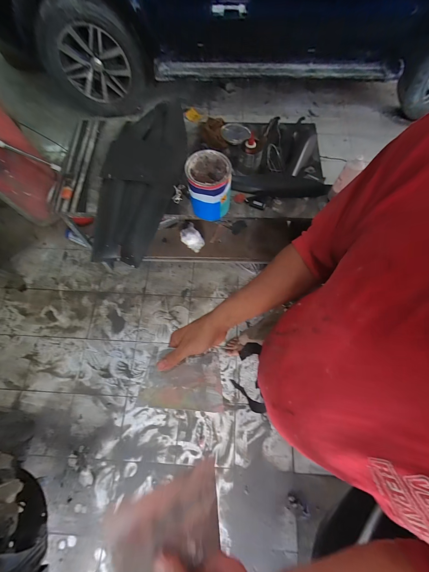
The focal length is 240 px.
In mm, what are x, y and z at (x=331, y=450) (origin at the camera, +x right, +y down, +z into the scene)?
(140, 198, 285)

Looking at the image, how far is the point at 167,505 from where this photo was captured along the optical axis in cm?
29.0

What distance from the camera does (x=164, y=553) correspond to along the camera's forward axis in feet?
0.871

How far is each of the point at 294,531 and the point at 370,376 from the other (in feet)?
4.856

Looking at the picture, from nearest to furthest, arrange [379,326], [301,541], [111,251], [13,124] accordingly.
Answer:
[379,326], [111,251], [301,541], [13,124]

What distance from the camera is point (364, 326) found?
225 millimetres

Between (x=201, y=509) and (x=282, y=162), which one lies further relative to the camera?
(x=282, y=162)

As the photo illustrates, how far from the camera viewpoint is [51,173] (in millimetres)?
1802

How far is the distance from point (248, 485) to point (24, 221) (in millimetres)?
2597

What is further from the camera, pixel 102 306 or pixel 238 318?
pixel 102 306

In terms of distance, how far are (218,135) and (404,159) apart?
1313 millimetres

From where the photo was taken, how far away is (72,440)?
1336mm

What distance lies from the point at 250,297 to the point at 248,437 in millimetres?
1175

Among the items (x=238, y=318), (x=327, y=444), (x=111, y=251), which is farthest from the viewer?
(x=111, y=251)

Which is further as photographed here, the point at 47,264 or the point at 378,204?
the point at 47,264

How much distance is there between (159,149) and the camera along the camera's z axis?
131.8 cm

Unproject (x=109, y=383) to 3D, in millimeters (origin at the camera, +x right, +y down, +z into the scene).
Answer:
(-632, 588, 1428)

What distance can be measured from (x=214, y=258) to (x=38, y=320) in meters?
1.310

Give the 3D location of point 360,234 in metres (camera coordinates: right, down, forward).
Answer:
(0.157, -0.055, 0.255)

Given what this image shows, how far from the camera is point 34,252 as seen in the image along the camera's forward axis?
1947 mm

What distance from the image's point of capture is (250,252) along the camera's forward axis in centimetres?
155.5

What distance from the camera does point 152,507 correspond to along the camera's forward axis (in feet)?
0.929

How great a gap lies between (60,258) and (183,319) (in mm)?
1165
